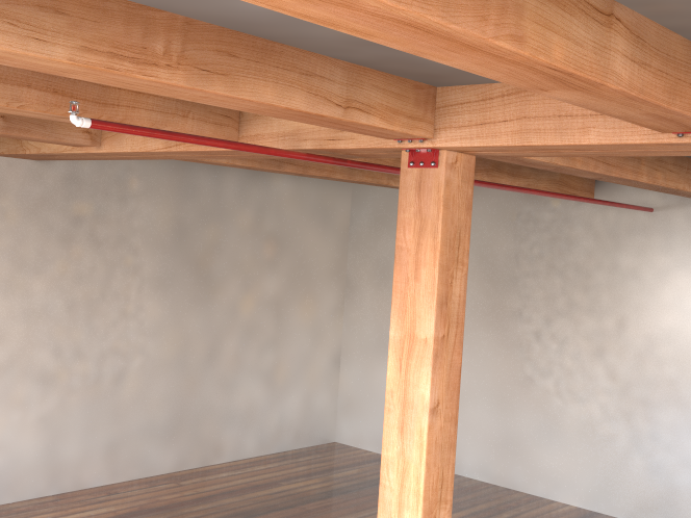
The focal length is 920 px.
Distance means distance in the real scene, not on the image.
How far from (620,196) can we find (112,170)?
5010 millimetres

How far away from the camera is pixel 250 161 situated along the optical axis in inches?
306

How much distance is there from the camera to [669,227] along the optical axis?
8966 millimetres

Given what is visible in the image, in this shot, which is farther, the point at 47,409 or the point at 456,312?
the point at 47,409

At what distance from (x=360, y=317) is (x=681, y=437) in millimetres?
4017

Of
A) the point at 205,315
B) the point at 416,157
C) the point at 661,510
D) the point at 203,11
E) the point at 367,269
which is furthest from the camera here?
the point at 367,269

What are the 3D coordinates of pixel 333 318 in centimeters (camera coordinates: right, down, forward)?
(-15, 74, 1144)

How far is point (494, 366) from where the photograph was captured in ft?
33.4

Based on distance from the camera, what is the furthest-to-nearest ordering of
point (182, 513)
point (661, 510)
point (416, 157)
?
point (661, 510) → point (182, 513) → point (416, 157)

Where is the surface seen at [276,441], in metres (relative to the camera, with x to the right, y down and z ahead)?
(-0.81, 2.13, 10.80)

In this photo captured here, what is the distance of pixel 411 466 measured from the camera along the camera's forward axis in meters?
4.93

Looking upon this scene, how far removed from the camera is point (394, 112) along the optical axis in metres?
4.48

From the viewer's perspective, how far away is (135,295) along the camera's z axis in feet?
29.9

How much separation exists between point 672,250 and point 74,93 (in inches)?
245

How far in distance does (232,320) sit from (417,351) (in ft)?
18.0

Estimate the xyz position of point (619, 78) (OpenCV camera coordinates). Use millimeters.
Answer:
(872, -576, 2960)

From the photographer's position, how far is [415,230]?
4.94m

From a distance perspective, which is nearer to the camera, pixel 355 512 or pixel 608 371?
pixel 355 512

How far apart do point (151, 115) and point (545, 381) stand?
19.6 feet

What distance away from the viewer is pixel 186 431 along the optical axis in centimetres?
974

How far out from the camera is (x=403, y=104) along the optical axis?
452 centimetres

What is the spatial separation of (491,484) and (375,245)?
122 inches

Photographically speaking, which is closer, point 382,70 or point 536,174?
point 382,70
